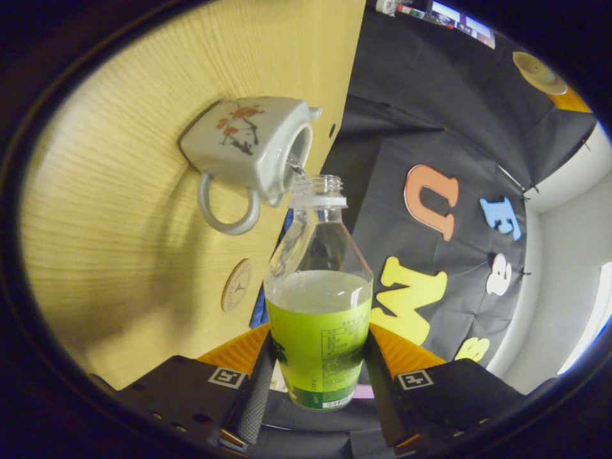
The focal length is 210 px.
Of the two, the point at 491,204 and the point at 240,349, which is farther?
the point at 491,204

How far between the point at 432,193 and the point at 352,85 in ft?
2.333

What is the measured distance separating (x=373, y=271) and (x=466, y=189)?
708mm

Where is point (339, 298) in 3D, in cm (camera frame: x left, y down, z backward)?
(-1.5, 3.7, -9.1)

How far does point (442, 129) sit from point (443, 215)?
0.573 meters

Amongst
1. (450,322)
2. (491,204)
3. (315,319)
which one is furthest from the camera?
(491,204)

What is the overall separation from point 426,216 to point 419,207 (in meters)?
0.052

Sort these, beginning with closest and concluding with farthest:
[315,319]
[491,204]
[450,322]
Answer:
[315,319] → [450,322] → [491,204]

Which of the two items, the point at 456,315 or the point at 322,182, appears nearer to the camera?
the point at 322,182

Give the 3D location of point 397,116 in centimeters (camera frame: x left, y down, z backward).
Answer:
(-44.6, -66.0, -81.3)

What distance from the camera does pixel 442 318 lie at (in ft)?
2.128

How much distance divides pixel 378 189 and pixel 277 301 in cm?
75.4

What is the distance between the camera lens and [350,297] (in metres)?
0.092

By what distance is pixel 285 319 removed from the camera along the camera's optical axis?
9.3 centimetres

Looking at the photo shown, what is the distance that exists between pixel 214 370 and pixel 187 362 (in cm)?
1.6

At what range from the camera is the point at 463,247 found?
72.4 centimetres

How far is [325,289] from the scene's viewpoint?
0.302 feet

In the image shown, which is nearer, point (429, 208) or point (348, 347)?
point (348, 347)

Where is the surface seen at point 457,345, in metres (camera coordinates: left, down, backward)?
(-0.702, 0.629, -0.612)

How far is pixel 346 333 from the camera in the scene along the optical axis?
0.090m

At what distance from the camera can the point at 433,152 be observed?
2.615 feet

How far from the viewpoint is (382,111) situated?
81.6 cm

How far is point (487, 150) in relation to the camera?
743mm
